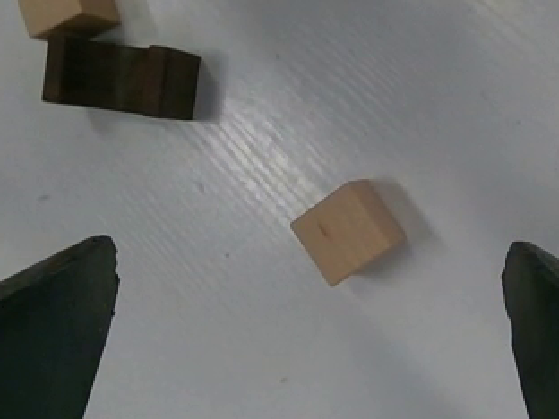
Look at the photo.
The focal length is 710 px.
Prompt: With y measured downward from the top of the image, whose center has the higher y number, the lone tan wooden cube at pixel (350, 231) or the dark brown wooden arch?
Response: the lone tan wooden cube

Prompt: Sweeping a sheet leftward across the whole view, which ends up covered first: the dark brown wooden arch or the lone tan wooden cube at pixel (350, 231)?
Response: the lone tan wooden cube

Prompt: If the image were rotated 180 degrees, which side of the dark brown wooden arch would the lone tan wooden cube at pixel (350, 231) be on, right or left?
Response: left

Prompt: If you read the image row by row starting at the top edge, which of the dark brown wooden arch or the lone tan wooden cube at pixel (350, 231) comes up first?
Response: the dark brown wooden arch

